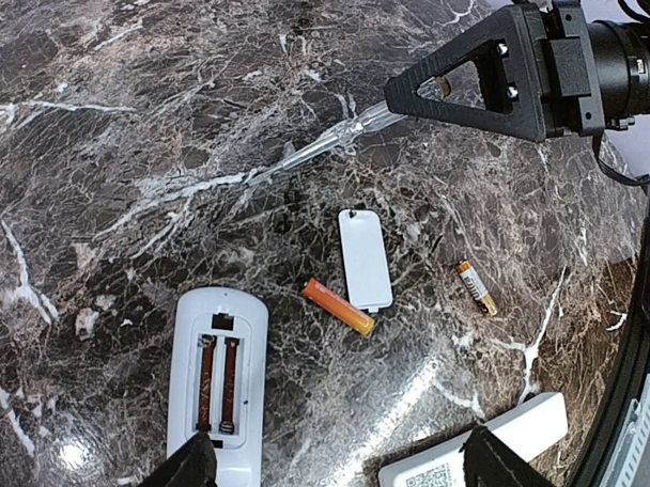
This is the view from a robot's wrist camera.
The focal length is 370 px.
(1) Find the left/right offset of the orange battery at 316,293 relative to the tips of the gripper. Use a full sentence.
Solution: To be in line with the orange battery at 316,293, the fingertips should slide 1 cm left.
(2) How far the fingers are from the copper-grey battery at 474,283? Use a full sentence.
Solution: The separation between the fingertips and the copper-grey battery at 474,283 measures 17 cm.
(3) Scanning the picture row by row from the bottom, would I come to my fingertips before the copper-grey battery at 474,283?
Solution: Yes.
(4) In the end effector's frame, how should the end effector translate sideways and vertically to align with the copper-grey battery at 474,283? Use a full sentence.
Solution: The in-plane displacement from the gripper axis to the copper-grey battery at 474,283 amounts to 9 cm right and 2 cm down.
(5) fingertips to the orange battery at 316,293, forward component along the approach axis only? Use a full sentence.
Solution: Projected onto the approach axis, the distance from the fingertips to the orange battery at 316,293 comes to 11 cm.
